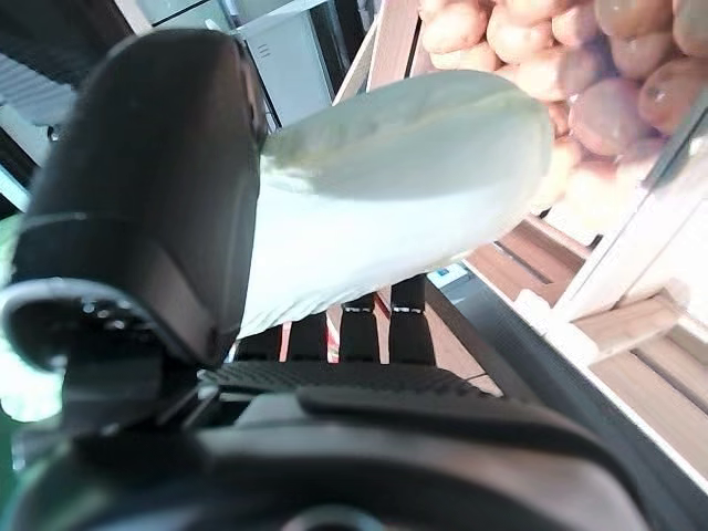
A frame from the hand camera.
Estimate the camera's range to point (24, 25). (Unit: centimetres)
11.8

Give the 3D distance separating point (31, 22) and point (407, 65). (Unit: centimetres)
51.5

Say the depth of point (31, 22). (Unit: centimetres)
11.7

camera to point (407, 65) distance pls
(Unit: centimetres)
51.7

